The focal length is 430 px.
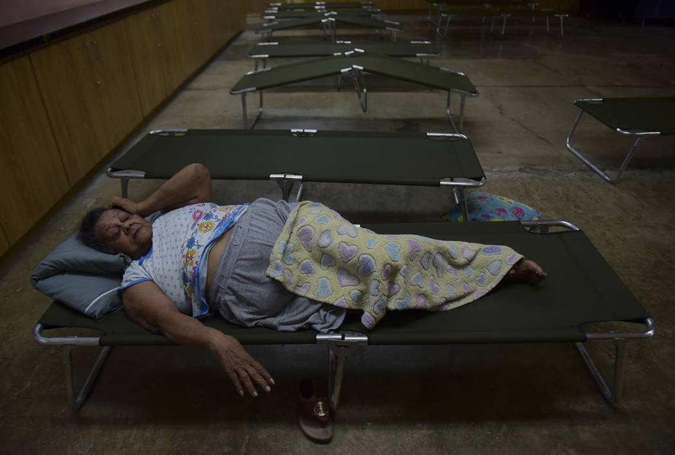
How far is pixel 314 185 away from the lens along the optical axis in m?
2.71

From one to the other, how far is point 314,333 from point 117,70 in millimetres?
2740

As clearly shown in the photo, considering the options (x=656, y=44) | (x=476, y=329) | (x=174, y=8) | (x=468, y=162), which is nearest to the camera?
(x=476, y=329)

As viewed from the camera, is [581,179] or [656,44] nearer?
[581,179]

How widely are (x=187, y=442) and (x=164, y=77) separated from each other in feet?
11.3

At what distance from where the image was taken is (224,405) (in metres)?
1.42

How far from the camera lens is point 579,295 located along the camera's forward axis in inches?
54.9

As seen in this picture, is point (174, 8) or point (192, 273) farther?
point (174, 8)

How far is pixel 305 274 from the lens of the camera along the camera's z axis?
4.38ft

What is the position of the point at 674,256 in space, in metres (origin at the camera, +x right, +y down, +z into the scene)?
(1.59, 0.13, 2.03)

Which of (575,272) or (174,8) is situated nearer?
(575,272)

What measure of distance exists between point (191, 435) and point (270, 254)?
1.99ft

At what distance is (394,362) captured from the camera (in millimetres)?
1576

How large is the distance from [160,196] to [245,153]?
0.71 m

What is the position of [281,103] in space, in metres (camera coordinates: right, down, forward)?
(-0.52, -1.16, 4.02)

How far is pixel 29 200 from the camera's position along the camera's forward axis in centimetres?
215

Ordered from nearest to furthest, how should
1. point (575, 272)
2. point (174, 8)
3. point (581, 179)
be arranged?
point (575, 272)
point (581, 179)
point (174, 8)

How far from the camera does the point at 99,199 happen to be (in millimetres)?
2539

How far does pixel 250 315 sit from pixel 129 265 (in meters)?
0.43

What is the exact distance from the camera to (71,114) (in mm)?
2506

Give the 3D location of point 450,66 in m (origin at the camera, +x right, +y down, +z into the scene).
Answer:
(1.33, -1.88, 5.05)

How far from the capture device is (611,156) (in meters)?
3.00

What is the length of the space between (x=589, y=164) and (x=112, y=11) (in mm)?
3379
